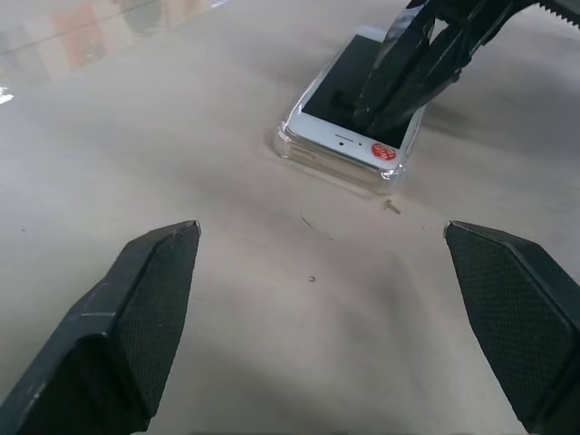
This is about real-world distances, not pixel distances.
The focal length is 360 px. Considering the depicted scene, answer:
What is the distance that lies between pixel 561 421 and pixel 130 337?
0.252ft

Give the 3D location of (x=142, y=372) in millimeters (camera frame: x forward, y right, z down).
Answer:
(64, -27, 28)

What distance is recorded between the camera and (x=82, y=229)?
4.40 inches

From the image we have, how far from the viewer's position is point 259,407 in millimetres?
89

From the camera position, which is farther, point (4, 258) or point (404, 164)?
point (404, 164)

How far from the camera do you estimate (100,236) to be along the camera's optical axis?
0.364ft

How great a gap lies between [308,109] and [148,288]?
117mm

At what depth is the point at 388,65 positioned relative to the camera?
0.455 ft

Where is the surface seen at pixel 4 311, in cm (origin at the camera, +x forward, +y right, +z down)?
(9.4, -7.6, 2.5)

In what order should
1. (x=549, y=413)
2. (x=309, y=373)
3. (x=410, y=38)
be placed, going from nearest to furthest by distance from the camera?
(x=549, y=413) → (x=309, y=373) → (x=410, y=38)

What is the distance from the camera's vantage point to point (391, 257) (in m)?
0.125

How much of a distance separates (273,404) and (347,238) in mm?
61

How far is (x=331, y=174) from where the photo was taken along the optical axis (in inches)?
5.93

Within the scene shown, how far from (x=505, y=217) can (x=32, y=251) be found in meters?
0.170

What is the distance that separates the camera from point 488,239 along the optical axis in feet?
0.267

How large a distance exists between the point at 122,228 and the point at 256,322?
53 mm

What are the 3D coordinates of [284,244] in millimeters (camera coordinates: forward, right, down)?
(123, -2, 9)

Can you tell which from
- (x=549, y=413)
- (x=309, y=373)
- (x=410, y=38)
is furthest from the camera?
(x=410, y=38)

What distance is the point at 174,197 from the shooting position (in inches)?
5.02

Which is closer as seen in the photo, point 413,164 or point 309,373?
point 309,373

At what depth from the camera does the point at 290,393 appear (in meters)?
0.093

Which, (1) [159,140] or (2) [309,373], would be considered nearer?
(2) [309,373]
